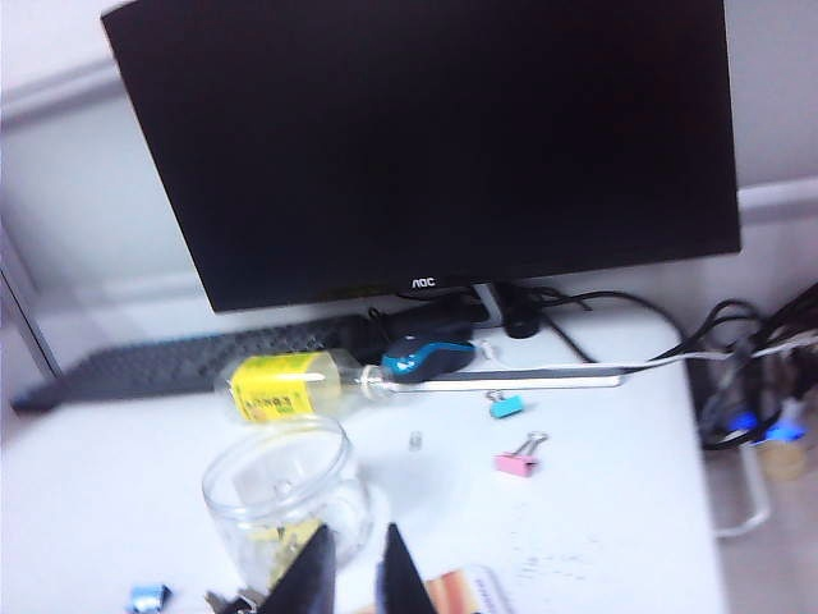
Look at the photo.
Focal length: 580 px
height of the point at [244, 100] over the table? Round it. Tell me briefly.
Relative to the table, the height of the point at [244, 100] is 29cm.

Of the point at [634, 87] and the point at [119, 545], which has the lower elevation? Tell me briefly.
Of the point at [634, 87] and the point at [119, 545], the point at [119, 545] is lower.

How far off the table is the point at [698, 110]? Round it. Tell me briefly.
Measured up from the table, the point at [698, 110] is at 20cm.

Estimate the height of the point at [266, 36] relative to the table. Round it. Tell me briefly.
Relative to the table, the height of the point at [266, 36] is 34cm.

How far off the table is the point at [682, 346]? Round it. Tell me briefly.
The point at [682, 346] is 0cm above the table.

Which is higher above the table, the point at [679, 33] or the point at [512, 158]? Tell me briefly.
Of the point at [679, 33] and the point at [512, 158], the point at [679, 33] is higher.

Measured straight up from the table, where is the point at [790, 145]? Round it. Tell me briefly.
Measured up from the table, the point at [790, 145] is at 13cm.

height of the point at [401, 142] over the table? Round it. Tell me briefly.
The point at [401, 142] is 22cm above the table.

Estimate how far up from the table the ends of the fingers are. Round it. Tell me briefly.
The fingertips are 21cm off the table.

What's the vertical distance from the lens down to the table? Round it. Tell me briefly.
The lens's height over the table is 27cm.

